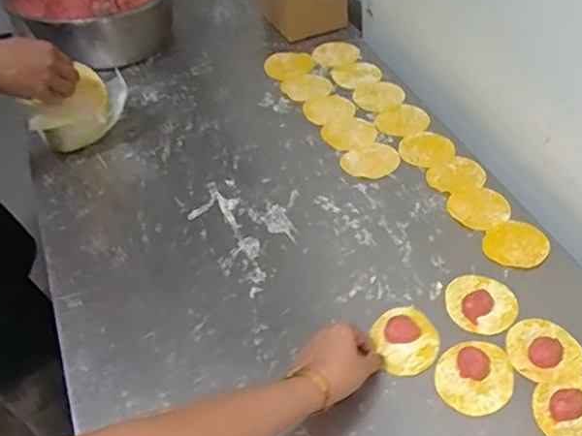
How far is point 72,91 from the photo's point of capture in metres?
0.81

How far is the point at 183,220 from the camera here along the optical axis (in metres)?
0.79

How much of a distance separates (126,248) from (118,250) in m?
0.01

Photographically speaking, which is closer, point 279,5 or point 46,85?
point 46,85

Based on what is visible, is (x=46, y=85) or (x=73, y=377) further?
(x=46, y=85)

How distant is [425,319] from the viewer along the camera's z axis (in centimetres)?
64.6

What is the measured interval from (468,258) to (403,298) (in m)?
0.10

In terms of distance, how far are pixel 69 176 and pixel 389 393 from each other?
21.69 inches

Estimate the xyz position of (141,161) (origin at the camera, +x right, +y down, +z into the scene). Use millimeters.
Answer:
(-206, -81, 866)

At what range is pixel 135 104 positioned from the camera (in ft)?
3.07

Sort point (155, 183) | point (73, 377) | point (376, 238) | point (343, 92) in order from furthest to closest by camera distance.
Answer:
point (343, 92), point (155, 183), point (376, 238), point (73, 377)

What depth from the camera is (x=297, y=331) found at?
2.165ft

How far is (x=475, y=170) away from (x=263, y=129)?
323 millimetres

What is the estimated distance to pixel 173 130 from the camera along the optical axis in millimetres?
890

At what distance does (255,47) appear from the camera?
3.273ft

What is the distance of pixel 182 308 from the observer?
27.47 inches

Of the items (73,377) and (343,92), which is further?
(343,92)

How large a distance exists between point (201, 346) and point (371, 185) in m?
0.31

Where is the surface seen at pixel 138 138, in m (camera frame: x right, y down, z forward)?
(-0.217, -0.118, 0.896)

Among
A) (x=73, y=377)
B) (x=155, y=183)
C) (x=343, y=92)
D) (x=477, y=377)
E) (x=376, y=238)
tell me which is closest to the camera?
(x=477, y=377)

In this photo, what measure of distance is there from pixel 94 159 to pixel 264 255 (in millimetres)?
321

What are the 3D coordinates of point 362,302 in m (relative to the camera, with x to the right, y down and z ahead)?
(0.085, 0.100, 0.672)

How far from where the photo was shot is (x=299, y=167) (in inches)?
32.79
